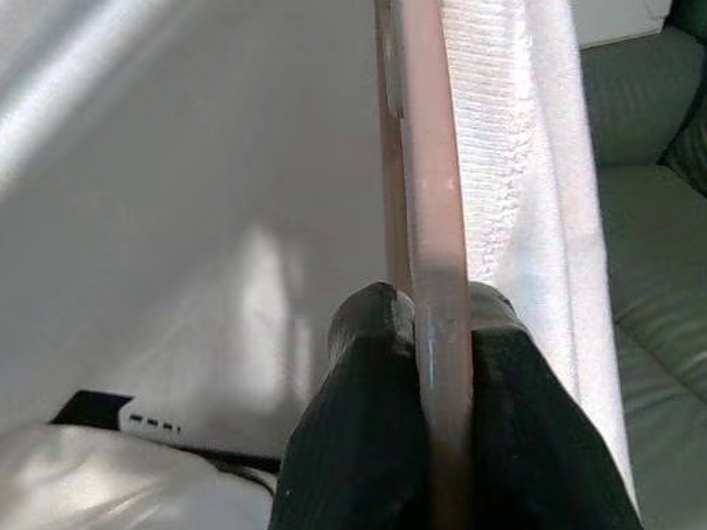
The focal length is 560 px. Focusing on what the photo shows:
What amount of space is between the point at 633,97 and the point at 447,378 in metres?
0.894

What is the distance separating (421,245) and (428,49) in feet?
0.097

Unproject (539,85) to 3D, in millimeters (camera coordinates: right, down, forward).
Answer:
(40, -38, 116)

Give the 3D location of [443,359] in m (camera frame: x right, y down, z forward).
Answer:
(0.010, 0.011, 0.062)

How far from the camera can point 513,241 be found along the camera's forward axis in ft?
0.396

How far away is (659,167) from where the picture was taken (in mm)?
821

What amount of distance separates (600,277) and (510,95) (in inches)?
2.32

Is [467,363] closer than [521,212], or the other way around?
[467,363]

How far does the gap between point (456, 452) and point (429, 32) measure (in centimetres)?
5.6

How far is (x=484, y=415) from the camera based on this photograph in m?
0.062

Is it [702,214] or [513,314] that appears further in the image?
[702,214]

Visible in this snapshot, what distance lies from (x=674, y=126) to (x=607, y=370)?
847mm

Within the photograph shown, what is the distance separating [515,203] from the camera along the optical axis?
4.67 inches

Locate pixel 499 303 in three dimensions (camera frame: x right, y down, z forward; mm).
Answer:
(23, 6, 85)

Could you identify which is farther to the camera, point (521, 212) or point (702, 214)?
point (702, 214)

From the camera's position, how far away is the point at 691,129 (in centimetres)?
79.4

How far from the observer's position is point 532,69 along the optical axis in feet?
0.371

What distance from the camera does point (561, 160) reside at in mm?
126

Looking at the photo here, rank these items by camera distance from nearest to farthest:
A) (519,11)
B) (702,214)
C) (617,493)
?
(617,493) < (519,11) < (702,214)

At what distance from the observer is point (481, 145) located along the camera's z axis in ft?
0.369

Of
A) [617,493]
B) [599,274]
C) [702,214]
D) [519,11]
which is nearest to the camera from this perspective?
[617,493]

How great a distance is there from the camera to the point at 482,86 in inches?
4.19
